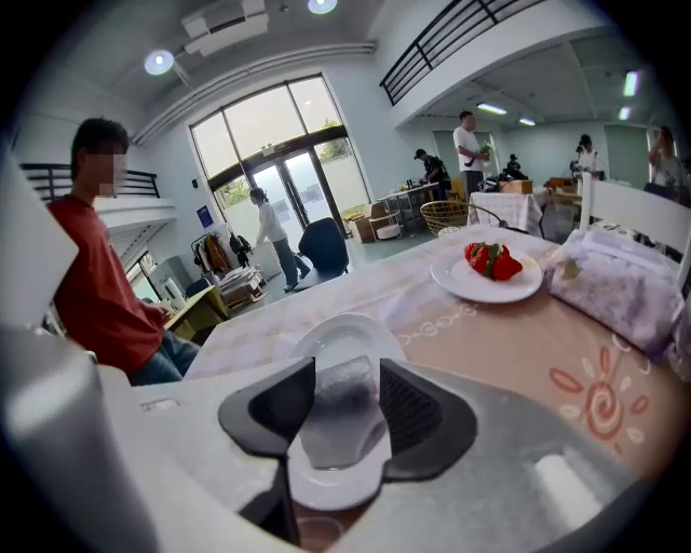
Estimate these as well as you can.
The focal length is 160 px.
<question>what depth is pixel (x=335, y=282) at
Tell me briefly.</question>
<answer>Approximately 31 centimeters.</answer>
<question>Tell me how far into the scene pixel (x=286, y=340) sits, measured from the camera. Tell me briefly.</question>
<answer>Approximately 20 centimeters.</answer>
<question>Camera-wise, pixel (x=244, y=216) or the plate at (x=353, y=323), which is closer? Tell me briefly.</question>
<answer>The plate at (x=353, y=323) is nearer.</answer>
